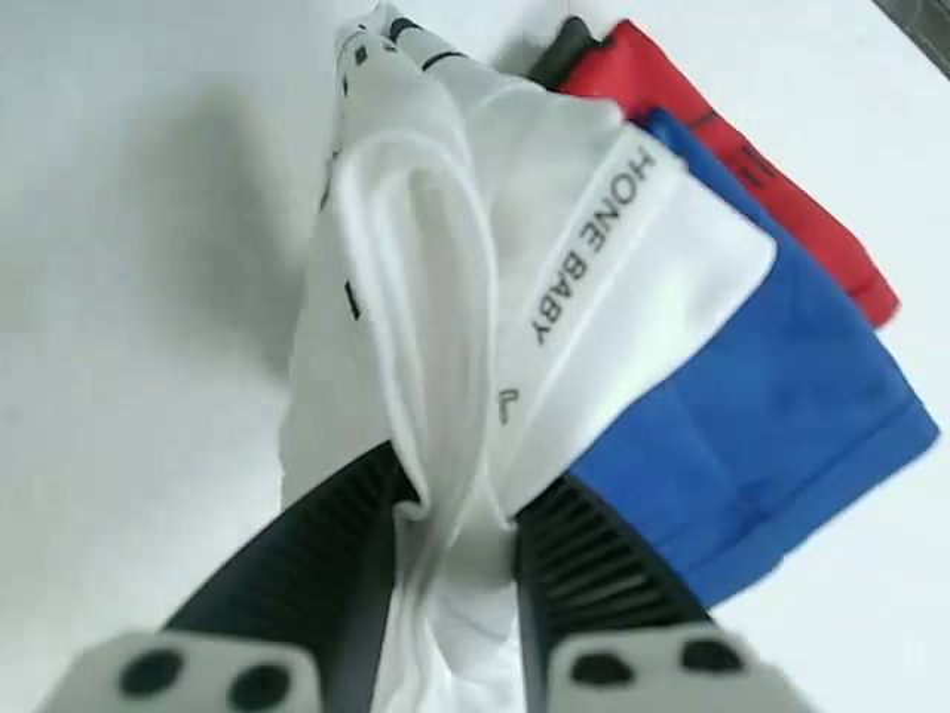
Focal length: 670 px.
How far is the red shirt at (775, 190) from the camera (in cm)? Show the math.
Actual size: about 15.6 cm
Opposite edges: (588, 50), (878, 267)
Size in the image = sqrt((878 - 588)^2 + (267 - 50)^2) = 362 px
Depth = focal length * actual size / size in the image = 670 * 15.6 / 362 = 28.9 cm
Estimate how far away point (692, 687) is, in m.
0.073
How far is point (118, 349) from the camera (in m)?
0.249
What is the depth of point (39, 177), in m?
0.237
